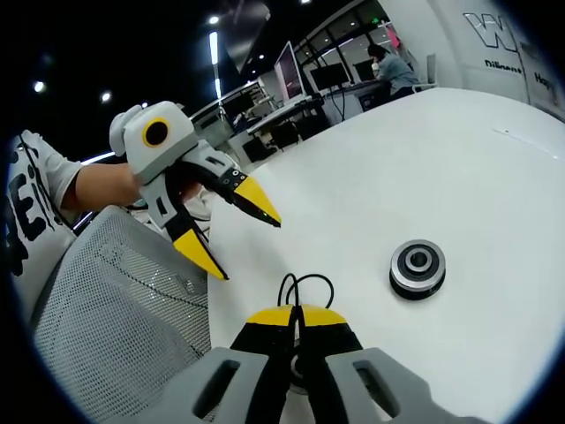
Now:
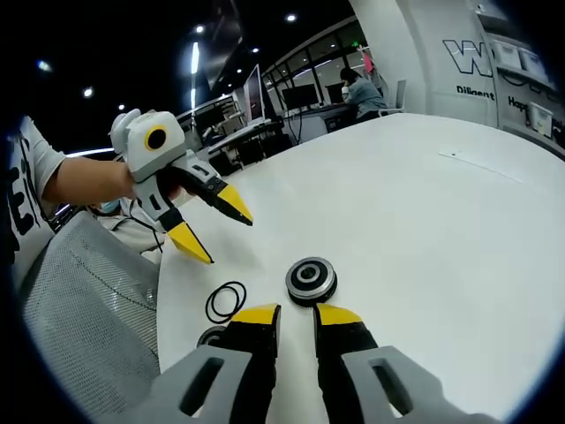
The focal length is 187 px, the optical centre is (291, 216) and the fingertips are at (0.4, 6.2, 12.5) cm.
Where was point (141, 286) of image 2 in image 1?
[181, 278]
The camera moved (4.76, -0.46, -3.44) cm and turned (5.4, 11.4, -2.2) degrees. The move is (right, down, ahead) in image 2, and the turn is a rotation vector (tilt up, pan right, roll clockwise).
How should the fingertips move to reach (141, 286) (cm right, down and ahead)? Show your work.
In image 1: (181, 278)
Lens distortion: too large to triangulate
Depth ≈ 21.1 cm
Right of the camera ≈ -24.1 cm
Down from the camera ≈ 11.3 cm
Offset = (right, down, depth) − fingertips = (-24.1, 11.3, 21.1) − (0.4, 6.2, 12.5) = (-24.5, 5.1, 8.6) cm
Would closing now pinch that exact spot? no
